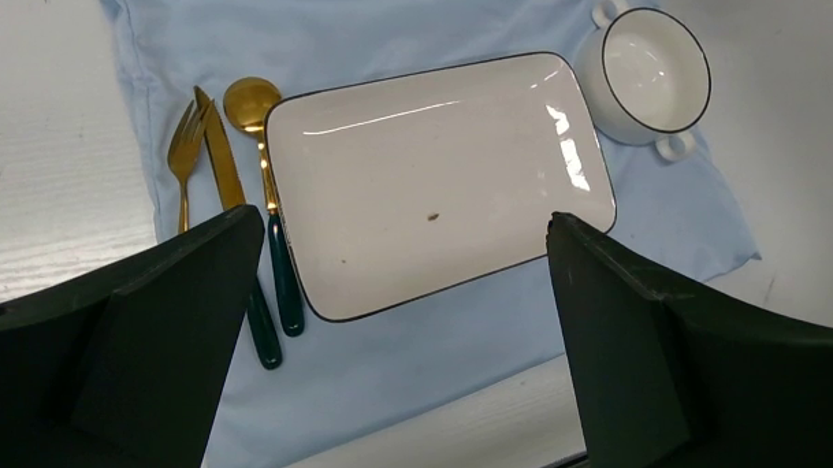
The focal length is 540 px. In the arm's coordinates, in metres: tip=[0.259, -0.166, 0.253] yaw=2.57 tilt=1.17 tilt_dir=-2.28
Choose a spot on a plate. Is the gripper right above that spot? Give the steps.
Plate: pixel (424, 182)
Where the gripper would land: (308, 267)
Offset right in the picture ≈ 0.080 m
Offset up in the picture ≈ 0.064 m
Picture right, in the arm's axes = (cos(yaw), sin(yaw)) = (cos(2.57), sin(2.57)) = (-0.841, 0.541)
Picture up, in the arm's axes = (-sin(yaw), cos(yaw)) = (-0.541, -0.841)
Move = offset right * picture right + offset up * picture up = 0.080 * (-0.841, 0.541) + 0.064 * (-0.541, -0.841) = (-0.102, -0.011) m
Target = tip + move = (0.259, -0.166) + (-0.102, -0.011) = (0.157, -0.177) m
Distance to move = sqrt((-0.102)^2 + (-0.011)^2) = 0.103 m
Lined up (within 0.02 m)? 0.103 >= 0.02, so no
